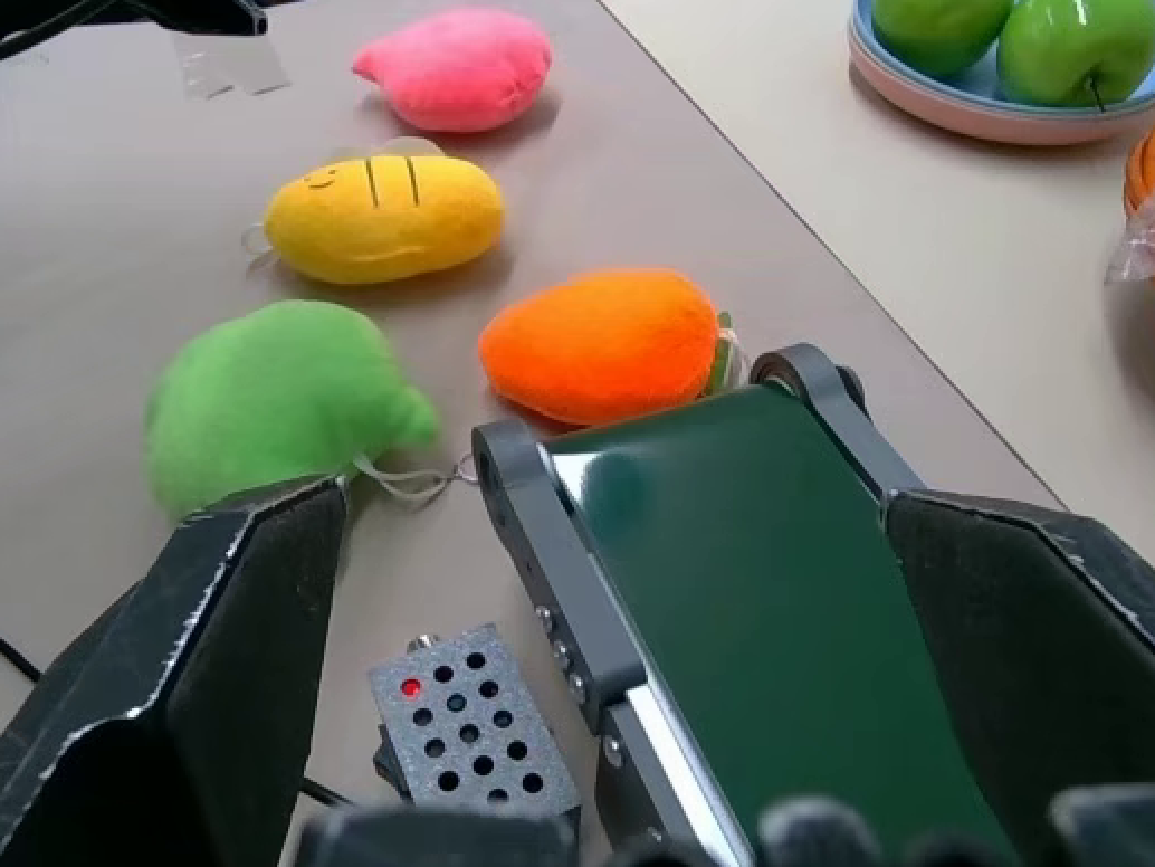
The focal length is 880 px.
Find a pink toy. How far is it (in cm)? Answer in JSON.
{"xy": [452, 63], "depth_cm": 45.5}
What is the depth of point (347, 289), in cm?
39.1
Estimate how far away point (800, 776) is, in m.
0.191
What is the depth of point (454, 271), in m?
0.401
